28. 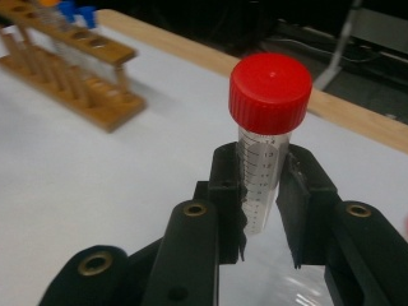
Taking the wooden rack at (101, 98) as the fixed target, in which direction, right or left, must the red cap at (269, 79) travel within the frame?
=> Left
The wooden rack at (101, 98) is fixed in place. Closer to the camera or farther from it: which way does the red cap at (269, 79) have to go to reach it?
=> Farther
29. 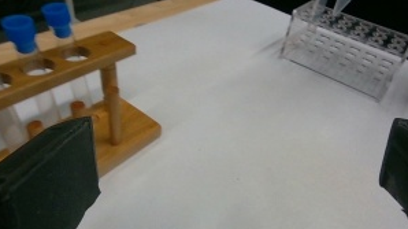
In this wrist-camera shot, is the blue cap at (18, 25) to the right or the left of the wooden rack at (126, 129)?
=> Left
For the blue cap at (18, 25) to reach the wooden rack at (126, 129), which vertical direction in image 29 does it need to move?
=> Down
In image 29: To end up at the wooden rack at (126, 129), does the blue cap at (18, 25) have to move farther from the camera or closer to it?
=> Farther
